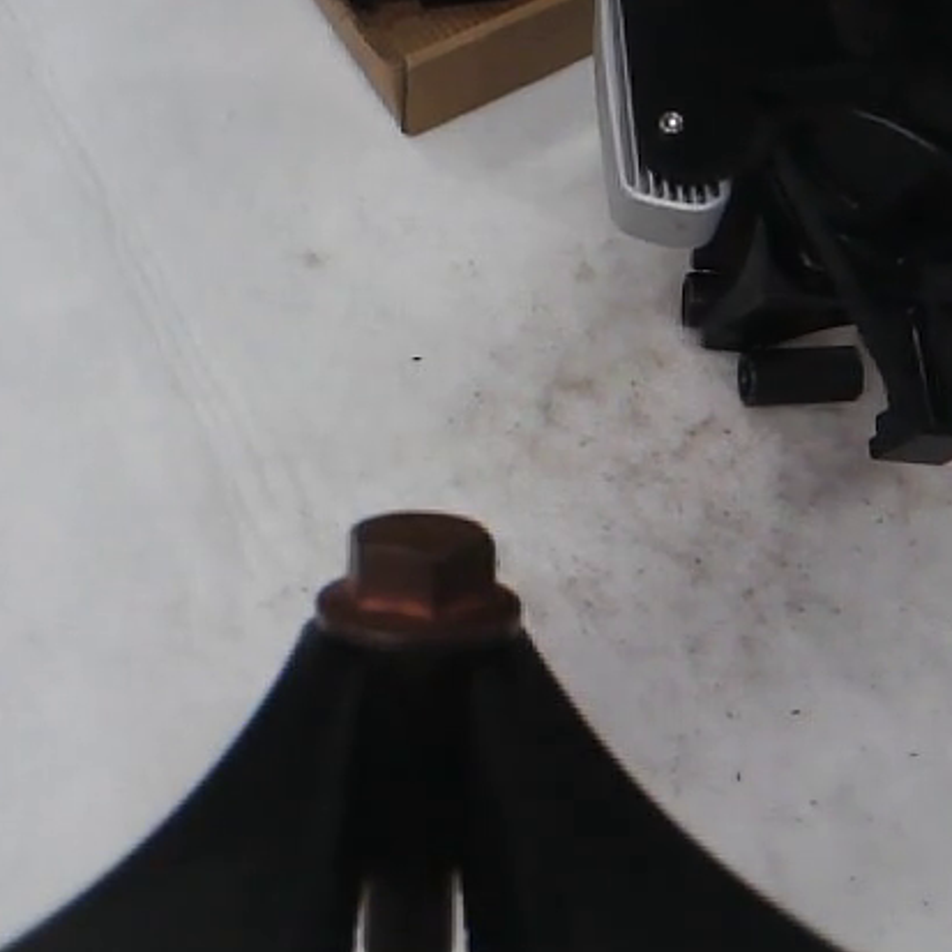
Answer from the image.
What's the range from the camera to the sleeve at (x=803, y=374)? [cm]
35.2 cm or so.
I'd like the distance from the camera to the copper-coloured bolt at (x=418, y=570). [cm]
Depth: 10.5 cm.
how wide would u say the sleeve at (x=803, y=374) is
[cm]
Probably around 1.8 cm.
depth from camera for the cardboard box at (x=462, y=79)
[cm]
The depth is 40.0 cm.
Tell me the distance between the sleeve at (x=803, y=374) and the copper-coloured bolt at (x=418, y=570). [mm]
Around 277 mm.
